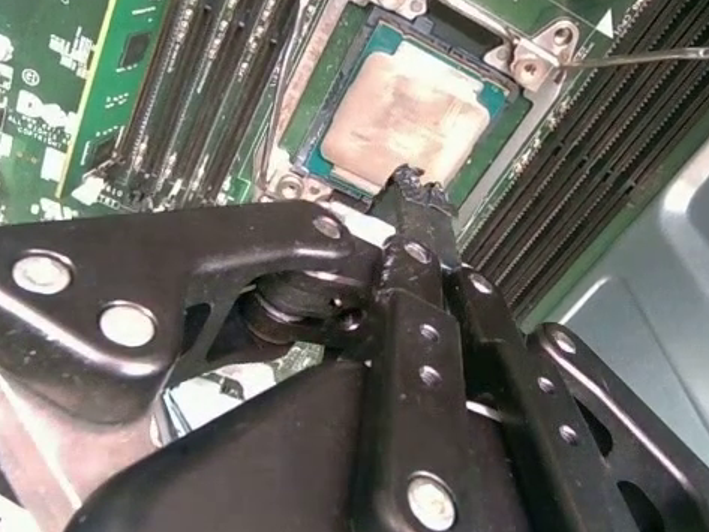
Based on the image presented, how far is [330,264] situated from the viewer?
105 millimetres

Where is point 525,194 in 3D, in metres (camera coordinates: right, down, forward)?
(0.059, -0.025, 0.202)

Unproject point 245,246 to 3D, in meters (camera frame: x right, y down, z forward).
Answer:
(-0.017, -0.003, 0.094)

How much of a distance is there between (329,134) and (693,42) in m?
0.113

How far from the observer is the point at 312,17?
171 millimetres

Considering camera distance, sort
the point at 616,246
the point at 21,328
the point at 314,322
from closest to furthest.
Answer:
the point at 21,328
the point at 314,322
the point at 616,246

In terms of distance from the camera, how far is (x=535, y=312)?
0.759 ft

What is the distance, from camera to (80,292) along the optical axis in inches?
2.74

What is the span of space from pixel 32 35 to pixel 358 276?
0.452ft

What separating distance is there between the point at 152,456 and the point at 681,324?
0.163 meters

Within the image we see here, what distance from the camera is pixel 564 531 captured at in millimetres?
70

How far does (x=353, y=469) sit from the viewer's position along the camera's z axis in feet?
0.227

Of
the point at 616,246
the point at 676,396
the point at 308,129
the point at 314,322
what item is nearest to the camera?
the point at 314,322

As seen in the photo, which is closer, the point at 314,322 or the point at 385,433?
the point at 385,433

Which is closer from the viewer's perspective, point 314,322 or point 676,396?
point 314,322

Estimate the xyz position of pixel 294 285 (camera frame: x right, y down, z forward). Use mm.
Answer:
(-10, 3, 105)

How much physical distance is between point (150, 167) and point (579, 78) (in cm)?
14.0

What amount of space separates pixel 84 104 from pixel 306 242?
0.289ft

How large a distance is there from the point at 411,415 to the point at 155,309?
34 mm

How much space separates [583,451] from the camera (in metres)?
0.083

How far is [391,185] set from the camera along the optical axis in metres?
0.159

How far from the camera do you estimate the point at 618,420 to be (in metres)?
0.104

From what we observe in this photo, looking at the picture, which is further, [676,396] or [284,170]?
[284,170]
